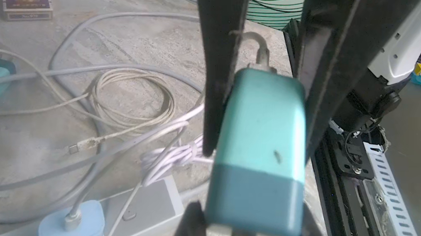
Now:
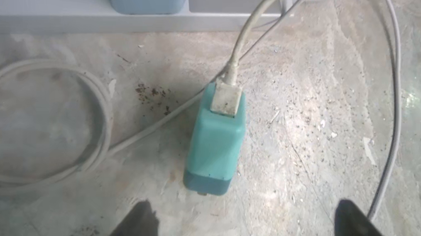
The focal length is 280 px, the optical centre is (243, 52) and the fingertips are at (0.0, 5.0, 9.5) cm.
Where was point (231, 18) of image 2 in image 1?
[140, 235]
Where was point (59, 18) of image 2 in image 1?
out of view
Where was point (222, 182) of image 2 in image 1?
out of view
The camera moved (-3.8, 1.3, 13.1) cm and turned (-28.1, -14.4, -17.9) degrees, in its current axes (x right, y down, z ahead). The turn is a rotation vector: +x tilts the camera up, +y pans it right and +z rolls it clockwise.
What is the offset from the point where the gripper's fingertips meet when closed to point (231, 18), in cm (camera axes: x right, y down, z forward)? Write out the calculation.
In image 1: (140, 235)
Lens distortion: small, but non-square pixels can throw off triangulation
Estimated depth ≈ 19.6 cm
Right of the camera ≈ -0.8 cm
Down from the camera ≈ -2.2 cm
From the fingertips = (right, down, depth) - fingertips = (-0.8, -2.2, 19.6) - (0.0, 5.0, 9.5) = (-0.8, -7.2, 10.1) cm
If I closed now, would that point be between the fingertips? no
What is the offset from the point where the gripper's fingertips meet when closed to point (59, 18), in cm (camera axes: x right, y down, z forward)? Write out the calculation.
In image 1: out of view, so can't triangulate
Estimated depth ≈ 16.6 cm
Right of the camera = (x - centre x) × depth / focal length = (59 - 243) × 16.6 / 280 = -10.9 cm
Down from the camera = (y - centre y) × depth / focal length = (18 - 52) × 16.6 / 280 = -2.0 cm
From the fingertips = (right, down, depth) - fingertips = (-10.9, -2.0, 16.6) - (0.0, 5.0, 9.5) = (-10.9, -7.0, 7.1) cm
If I closed now, would that point be between the fingertips? no
